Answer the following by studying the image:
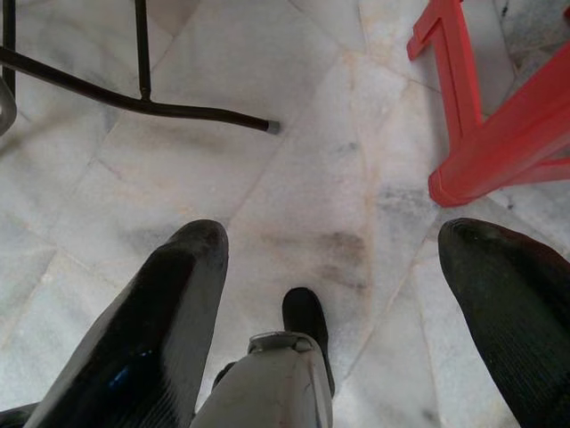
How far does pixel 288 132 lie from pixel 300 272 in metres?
0.271

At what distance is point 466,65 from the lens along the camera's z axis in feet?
1.684

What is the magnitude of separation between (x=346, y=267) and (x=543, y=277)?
1.961ft

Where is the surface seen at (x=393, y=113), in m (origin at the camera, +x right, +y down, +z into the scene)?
(0.205, -0.186, 0.693)

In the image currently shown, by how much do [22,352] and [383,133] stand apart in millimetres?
813

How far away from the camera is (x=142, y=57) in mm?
608

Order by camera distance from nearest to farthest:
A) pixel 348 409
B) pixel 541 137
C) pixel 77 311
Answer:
1. pixel 541 137
2. pixel 348 409
3. pixel 77 311

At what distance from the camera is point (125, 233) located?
705mm

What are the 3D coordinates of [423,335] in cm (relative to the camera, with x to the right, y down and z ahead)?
(23.7, 21.7, 62.3)

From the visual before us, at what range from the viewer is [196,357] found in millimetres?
72

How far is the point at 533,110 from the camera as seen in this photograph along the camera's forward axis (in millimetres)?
388

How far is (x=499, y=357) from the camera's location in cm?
7.6

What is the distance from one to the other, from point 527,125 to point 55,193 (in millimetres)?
822

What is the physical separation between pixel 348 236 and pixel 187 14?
0.594 metres

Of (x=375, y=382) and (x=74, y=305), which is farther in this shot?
(x=74, y=305)

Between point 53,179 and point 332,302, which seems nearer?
point 332,302

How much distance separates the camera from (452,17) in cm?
53.5

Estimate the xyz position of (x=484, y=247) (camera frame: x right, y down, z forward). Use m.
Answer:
(0.044, 0.008, 0.080)

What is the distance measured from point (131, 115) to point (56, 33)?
309 mm

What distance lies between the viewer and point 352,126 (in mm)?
696

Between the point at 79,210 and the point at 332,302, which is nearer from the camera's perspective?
the point at 332,302

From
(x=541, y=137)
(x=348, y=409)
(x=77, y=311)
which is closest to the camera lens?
(x=541, y=137)

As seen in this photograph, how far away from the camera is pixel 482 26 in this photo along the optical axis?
2.339 ft
